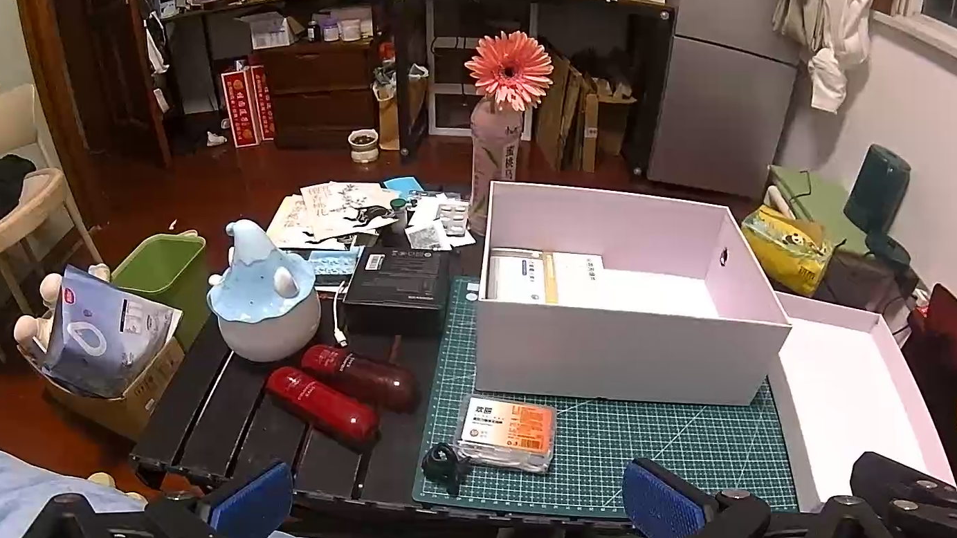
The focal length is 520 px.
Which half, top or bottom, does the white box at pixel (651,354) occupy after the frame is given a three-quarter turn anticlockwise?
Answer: Bottom.
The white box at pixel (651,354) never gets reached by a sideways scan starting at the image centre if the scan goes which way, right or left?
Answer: Left.
